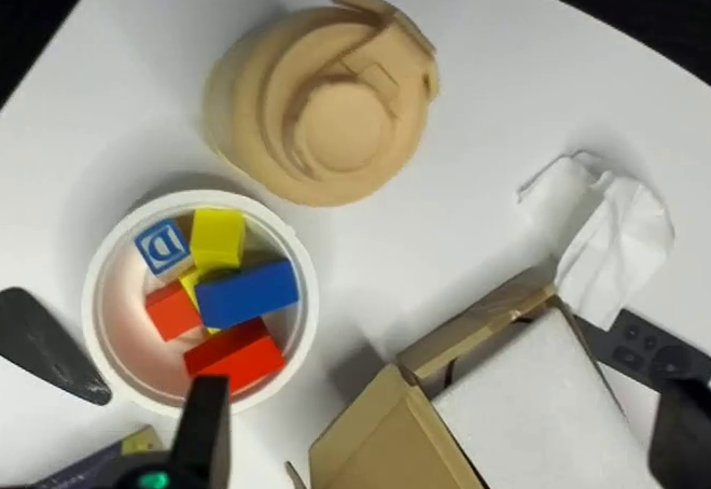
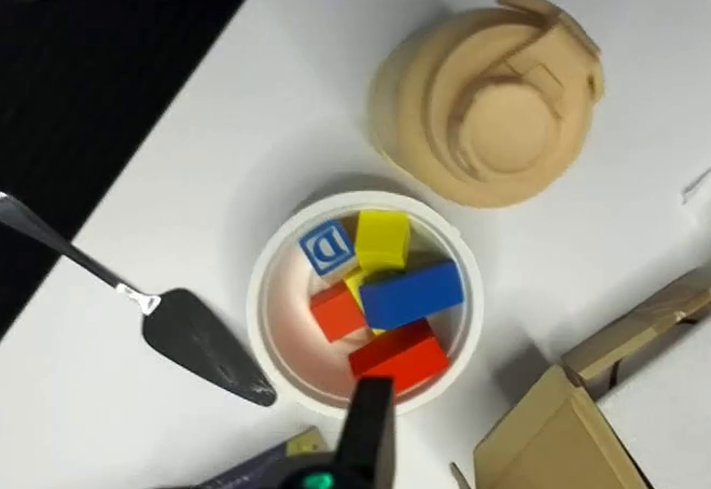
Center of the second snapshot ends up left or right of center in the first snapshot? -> left
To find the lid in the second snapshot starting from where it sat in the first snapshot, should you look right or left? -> right
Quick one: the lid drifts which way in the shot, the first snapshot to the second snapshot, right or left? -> right
